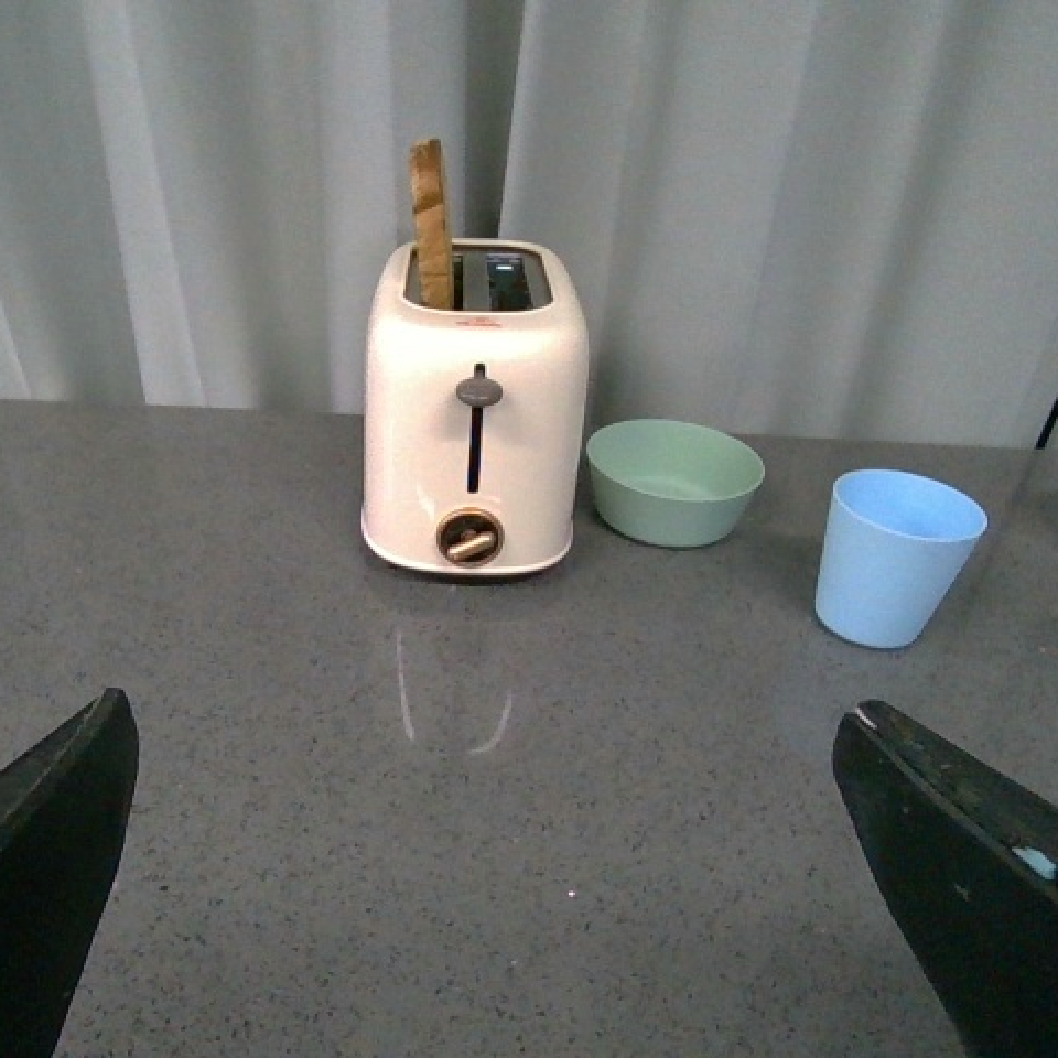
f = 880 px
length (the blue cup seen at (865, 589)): 0.11 m
